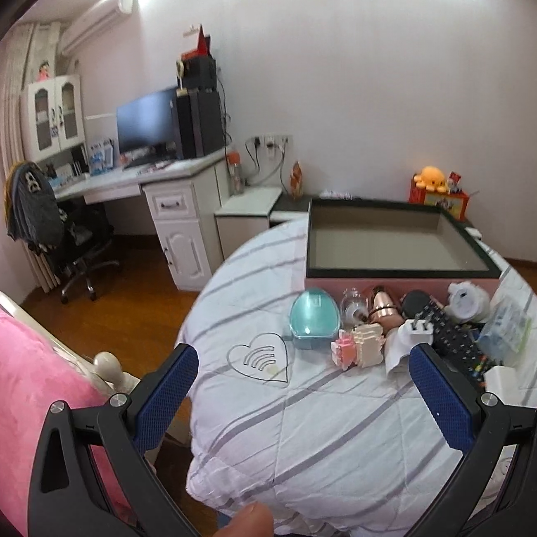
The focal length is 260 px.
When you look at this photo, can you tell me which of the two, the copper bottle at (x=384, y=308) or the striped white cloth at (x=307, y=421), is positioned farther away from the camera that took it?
copper bottle

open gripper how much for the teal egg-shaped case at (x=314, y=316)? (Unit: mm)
54

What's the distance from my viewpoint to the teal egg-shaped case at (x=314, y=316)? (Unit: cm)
26.7

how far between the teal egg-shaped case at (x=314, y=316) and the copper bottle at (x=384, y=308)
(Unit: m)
0.078

